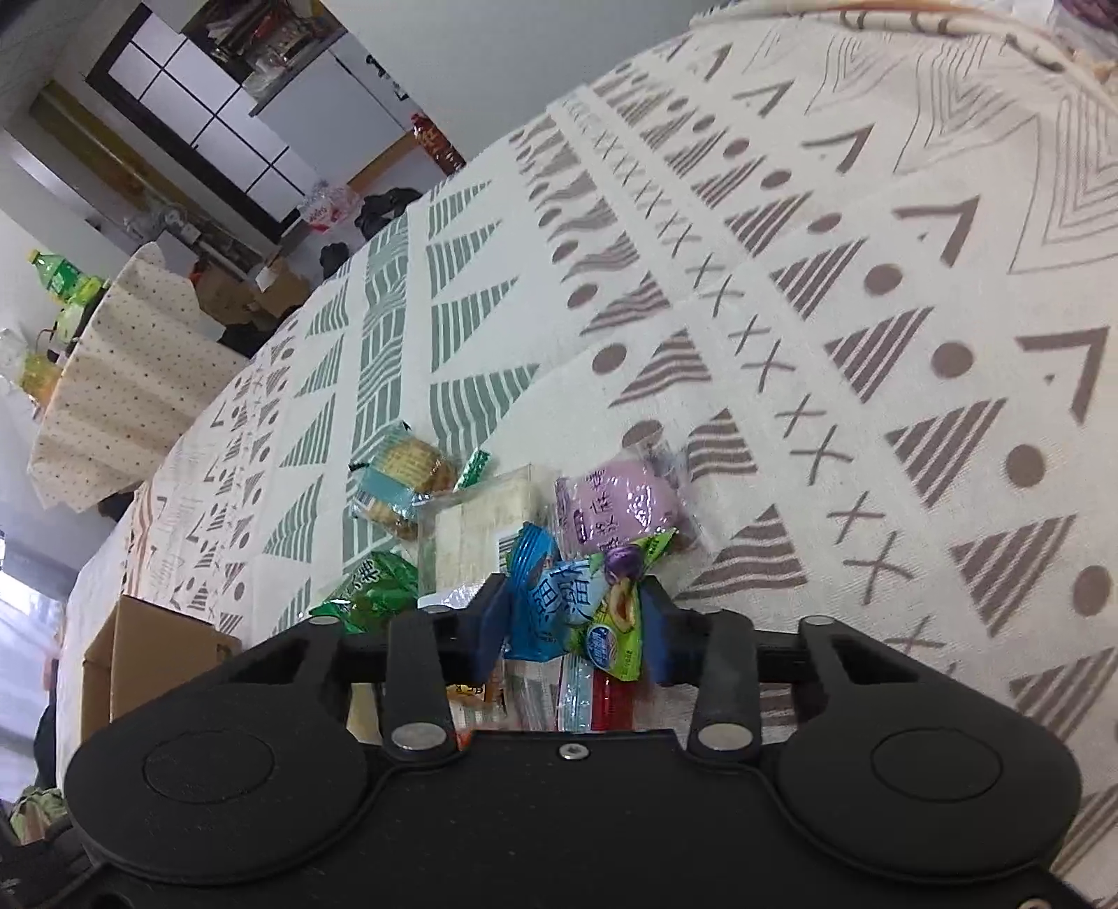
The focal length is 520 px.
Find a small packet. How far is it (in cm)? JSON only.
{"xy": [405, 471], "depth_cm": 24.7}
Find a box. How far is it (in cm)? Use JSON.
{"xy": [145, 648], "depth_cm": 21.7}
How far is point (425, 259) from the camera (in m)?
0.396
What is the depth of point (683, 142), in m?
0.281
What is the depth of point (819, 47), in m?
0.235
